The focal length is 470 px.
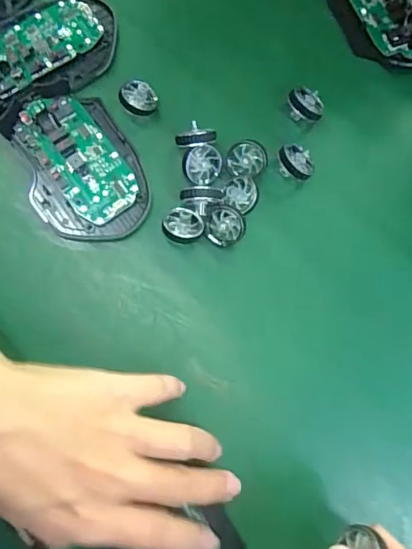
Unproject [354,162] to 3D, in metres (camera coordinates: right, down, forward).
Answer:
(0.101, -0.077, 0.326)

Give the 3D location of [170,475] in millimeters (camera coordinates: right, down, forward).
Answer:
(-18, 98, 239)

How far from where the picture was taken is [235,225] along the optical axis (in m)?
0.300

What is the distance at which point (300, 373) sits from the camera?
0.354 meters

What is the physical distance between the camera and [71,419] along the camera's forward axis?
0.709 ft

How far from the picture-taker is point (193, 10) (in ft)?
1.127

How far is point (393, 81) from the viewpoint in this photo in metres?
0.338

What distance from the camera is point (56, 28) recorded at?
0.330 m

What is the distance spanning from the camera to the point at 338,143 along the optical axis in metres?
0.329

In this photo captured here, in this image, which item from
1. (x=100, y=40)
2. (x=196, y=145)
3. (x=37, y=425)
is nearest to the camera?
(x=37, y=425)

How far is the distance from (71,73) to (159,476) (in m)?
0.267

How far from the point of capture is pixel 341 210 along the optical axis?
32.1 cm

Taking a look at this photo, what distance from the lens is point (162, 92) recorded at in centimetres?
33.1

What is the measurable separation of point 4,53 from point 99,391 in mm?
251

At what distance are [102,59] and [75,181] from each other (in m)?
0.099

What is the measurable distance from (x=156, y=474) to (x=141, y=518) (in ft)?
0.069

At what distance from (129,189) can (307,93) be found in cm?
13.7

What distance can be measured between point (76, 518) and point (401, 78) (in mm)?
339

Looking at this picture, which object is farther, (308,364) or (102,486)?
(308,364)

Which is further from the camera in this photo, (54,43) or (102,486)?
(54,43)

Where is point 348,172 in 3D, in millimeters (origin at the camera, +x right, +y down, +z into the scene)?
(96, -70, 324)

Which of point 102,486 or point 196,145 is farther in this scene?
point 196,145

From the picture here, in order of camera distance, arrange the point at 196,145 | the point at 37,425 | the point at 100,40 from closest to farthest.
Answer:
the point at 37,425 → the point at 196,145 → the point at 100,40
